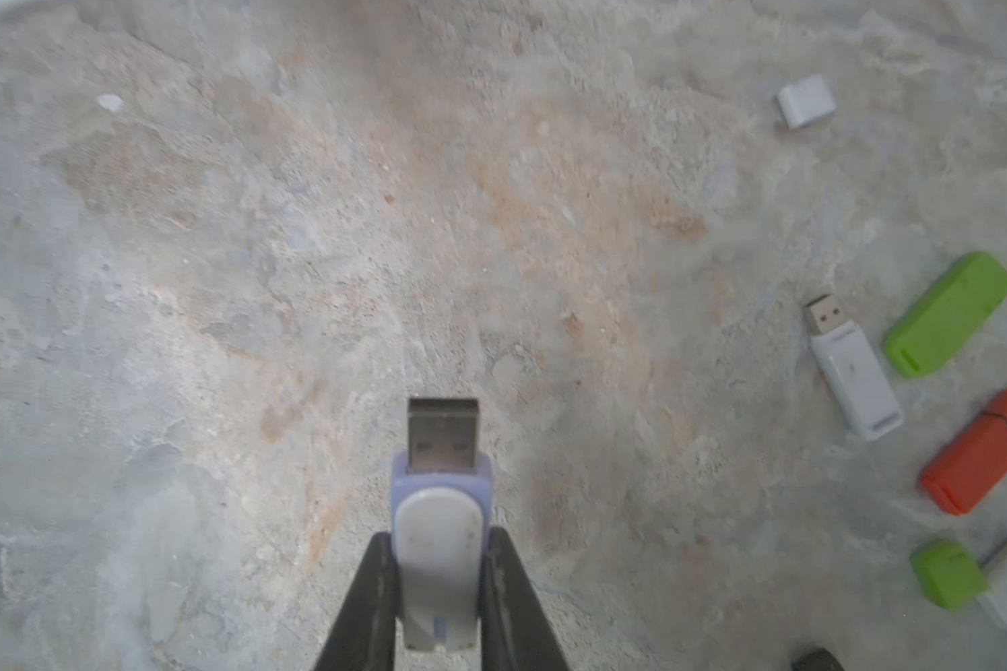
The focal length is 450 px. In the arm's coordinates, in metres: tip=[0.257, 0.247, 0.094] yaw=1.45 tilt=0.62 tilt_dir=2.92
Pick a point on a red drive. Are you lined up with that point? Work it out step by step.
Red drive: pixel (951, 492)
Where the gripper would land if lowered vertically: (439, 549)
Error right in the image ~ 0.209 m
Error up in the image ~ -0.009 m, ignoring height (the point only appears above the landing spot because of the viewpoint)
Image right, in the arm's axes = (cos(yaw), sin(yaw)) = (cos(1.45), sin(1.45)) = (0.121, 0.993)
Image up, in the arm's axes = (-sin(yaw), cos(yaw)) = (-0.993, 0.121)
Move = error right * image right + error up * image up = 0.209 * (0.121, 0.993) + (-0.009) * (-0.993, 0.121) = (0.034, 0.206) m
Goal = tip + move = (0.257, 0.247) + (0.034, 0.206) = (0.291, 0.453) m
Distance to move = sqrt(0.034**2 + 0.206**2) = 0.209 m
Lined up (within 0.02 m)? 0.209 >= 0.02, so no
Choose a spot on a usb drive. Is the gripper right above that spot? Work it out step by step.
Usb drive: pixel (839, 343)
Where the gripper would land if lowered vertically: (439, 549)
Error right in the image ~ 0.167 m
Error up in the image ~ 0.045 m
Image right, in the arm's axes = (cos(yaw), sin(yaw)) = (cos(1.45), sin(1.45)) = (0.121, 0.993)
Image up, in the arm's axes = (-sin(yaw), cos(yaw)) = (-0.993, 0.121)
Move = error right * image right + error up * image up = 0.167 * (0.121, 0.993) + 0.045 * (-0.993, 0.121) = (-0.024, 0.171) m
Goal = tip + move = (0.257, 0.247) + (-0.024, 0.171) = (0.233, 0.418) m
Distance to move = sqrt((-0.024)**2 + 0.171**2) = 0.173 m
Lined up (within 0.02 m)? 0.173 >= 0.02, so no
